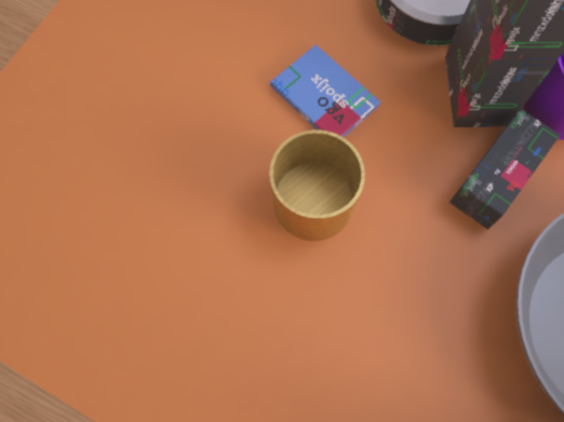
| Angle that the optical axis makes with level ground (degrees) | 72 |
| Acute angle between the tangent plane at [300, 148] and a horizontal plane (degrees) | 89 |
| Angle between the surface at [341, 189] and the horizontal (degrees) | 1 |
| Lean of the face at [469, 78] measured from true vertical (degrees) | 0 |
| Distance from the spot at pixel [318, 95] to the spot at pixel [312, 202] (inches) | 3.1 |
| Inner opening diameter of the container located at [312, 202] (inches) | 2.0 |
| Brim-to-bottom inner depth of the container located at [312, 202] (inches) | 1.8 |
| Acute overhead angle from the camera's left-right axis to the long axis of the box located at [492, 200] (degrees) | 51 |
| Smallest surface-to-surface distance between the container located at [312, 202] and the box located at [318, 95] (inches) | 0.6 |
